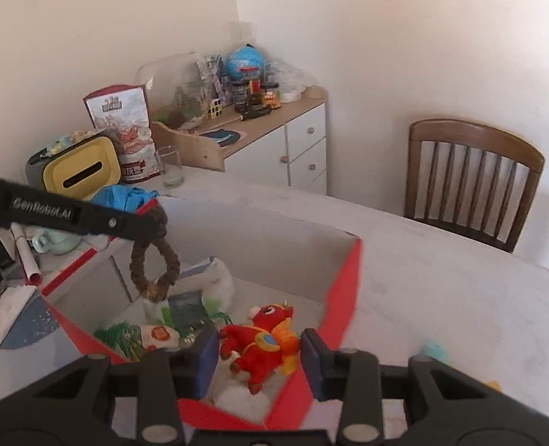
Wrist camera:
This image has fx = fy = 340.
Q: Quick one: the spot at pixel column 230, row 95 nearer the lens than the spot at pixel column 113, row 252? Write 1 for yes and 0 for no.
A: 0
Q: What distance separates the spot at pixel column 272, row 273 from the camera? Use m. Round it. Number only.
A: 0.41
Q: depth of the spot at pixel column 113, row 0
Use m. Round it. Number only.
A: 0.72
Q: closer to camera: the spot at pixel column 428, row 159 or the spot at pixel column 11, row 381?
A: spot at pixel column 11, row 381
Q: Please determine how far apart the spot at pixel column 428, row 159 and the spot at pixel column 145, row 230 are. Use m. Round it. Number only.
A: 1.00
Q: For this image, determine the depth of the spot at pixel column 145, row 230. Use m. Round it. Number only.
A: 0.22
Q: Based on this photo, what's the distance between the spot at pixel column 230, row 95 and the spot at pixel column 113, row 0? Use m. Round it. Number only.
A: 0.53
